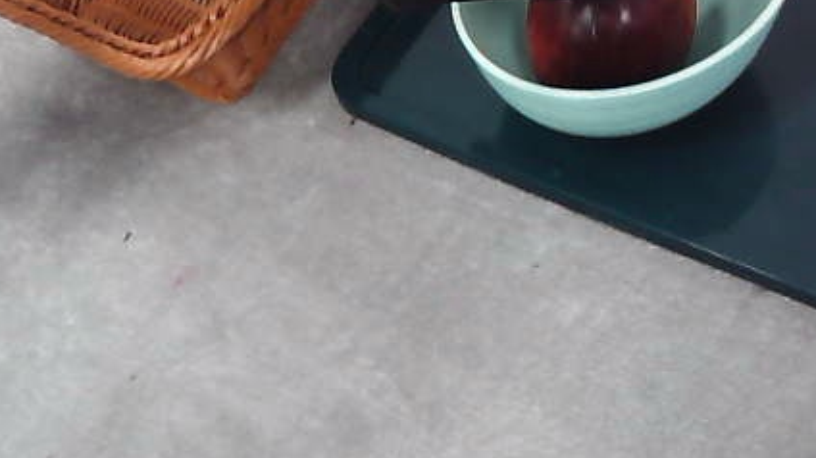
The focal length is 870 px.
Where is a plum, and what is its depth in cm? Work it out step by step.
Pixel: (616, 22)
Opposite edges: (528, 10), (697, 10)
Span in pixels = 697 − 528 = 169 px
Physical span ≈ 6.0 cm
Depth = focal length × physical span / span in pixels = 870 × 6.0 / 169 = 30.9 cm
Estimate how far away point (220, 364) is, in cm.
37.1
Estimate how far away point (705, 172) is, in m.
0.332
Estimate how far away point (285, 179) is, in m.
0.404
